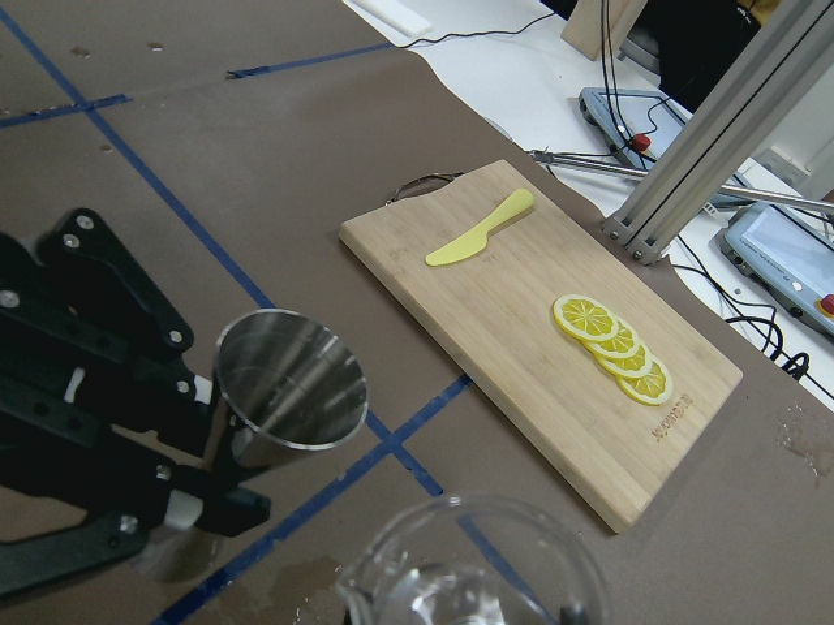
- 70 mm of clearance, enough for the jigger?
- Yes.
